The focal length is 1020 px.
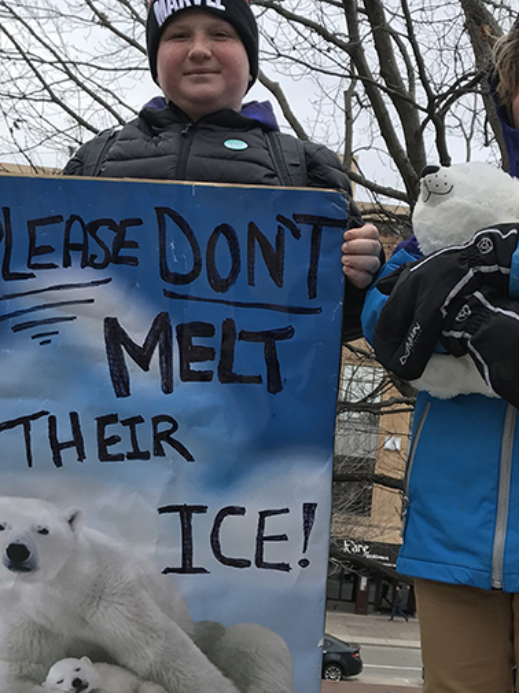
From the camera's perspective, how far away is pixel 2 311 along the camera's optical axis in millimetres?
2520

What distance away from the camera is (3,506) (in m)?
2.44

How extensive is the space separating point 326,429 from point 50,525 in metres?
0.69

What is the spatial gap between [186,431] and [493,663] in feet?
2.87

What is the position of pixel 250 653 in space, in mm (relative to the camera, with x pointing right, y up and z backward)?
(-22, -715, -2321)

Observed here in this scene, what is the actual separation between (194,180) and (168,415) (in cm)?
59

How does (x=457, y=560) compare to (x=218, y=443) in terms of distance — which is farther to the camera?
(x=218, y=443)

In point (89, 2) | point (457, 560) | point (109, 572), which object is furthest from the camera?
point (89, 2)

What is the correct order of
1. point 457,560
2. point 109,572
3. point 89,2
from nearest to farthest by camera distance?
point 457,560 < point 109,572 < point 89,2

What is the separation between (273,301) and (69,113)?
20.0 ft

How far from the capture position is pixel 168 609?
2348 mm

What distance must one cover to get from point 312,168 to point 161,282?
0.51 meters

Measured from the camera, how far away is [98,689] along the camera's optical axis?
7.69 ft

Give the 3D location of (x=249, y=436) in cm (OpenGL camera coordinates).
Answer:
(-2, -21, -238)

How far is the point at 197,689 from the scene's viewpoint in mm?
2318

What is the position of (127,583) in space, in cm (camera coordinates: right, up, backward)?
(-31, -56, -236)

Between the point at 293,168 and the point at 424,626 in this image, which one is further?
the point at 293,168

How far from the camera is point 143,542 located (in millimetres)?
2376

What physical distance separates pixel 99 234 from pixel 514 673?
1390mm

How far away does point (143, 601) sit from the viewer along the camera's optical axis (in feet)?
7.74

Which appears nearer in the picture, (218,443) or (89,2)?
(218,443)

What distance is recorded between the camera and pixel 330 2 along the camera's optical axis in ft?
22.5

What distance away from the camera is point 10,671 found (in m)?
2.39
